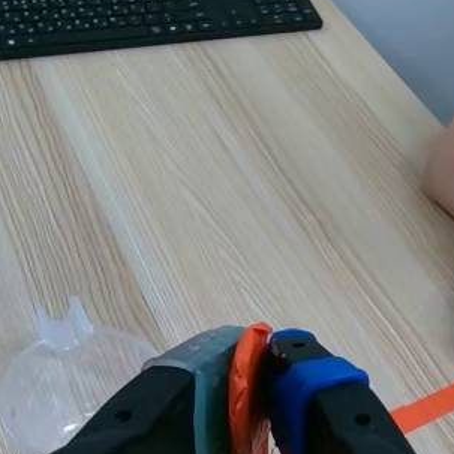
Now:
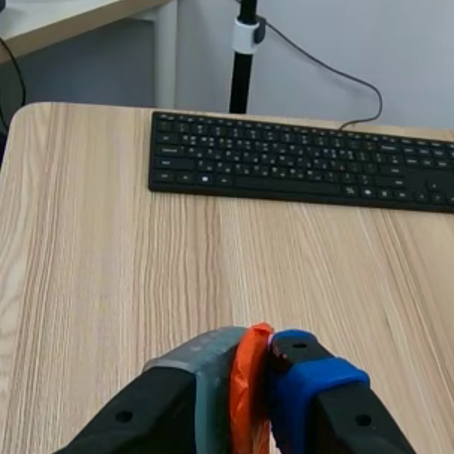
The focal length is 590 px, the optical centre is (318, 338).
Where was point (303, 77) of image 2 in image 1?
out of view
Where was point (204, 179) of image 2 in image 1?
[10, 42]
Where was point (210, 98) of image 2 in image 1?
out of view
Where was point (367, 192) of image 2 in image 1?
[173, 28]
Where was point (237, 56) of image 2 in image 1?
out of view
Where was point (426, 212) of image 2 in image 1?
[231, 37]
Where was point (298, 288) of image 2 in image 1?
[132, 123]
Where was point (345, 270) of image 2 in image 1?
[170, 100]
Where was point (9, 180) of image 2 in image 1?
out of view
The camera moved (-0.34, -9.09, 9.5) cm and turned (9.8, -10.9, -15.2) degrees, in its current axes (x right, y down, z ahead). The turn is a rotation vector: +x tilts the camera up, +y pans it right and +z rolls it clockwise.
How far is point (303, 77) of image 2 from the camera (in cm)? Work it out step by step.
In image 1: out of view, so can't triangulate
Estimated depth ≈ 86.2 cm
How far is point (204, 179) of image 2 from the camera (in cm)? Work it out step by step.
In image 1: (10, 42)
Lens distortion: too large to triangulate
Estimated depth ≈ 58.0 cm
